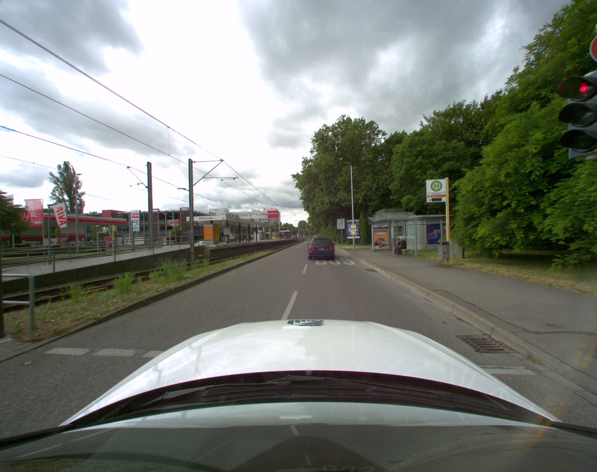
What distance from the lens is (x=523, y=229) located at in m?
7.38

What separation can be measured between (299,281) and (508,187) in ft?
24.4

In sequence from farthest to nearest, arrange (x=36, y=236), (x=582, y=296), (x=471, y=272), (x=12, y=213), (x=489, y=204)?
(x=36, y=236)
(x=12, y=213)
(x=489, y=204)
(x=471, y=272)
(x=582, y=296)

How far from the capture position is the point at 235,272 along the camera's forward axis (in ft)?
31.4

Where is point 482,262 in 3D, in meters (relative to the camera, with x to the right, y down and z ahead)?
(7.60, 1.14, 9.45)

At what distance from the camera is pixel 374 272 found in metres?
9.48

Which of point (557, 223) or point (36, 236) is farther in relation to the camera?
point (36, 236)

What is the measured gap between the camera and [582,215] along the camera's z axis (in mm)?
5214

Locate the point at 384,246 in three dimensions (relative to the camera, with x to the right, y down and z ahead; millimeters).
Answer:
(6434, 931, 17662)

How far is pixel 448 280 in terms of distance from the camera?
21.1 ft

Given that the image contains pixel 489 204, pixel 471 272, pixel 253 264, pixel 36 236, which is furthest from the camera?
pixel 36 236

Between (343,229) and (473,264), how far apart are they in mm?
29897

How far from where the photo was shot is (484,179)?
768cm

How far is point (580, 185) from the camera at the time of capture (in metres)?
4.85

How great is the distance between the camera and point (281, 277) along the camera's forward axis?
27.7 ft

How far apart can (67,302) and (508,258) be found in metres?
16.8

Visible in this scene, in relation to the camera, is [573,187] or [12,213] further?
[12,213]

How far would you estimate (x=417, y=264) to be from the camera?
32.6 feet

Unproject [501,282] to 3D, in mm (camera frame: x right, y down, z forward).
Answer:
(5295, 1255, 5935)

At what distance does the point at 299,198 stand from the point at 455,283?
3630 centimetres

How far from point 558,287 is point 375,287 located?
4168 millimetres

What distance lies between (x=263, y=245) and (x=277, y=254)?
16259 mm

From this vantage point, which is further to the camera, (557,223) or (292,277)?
(292,277)
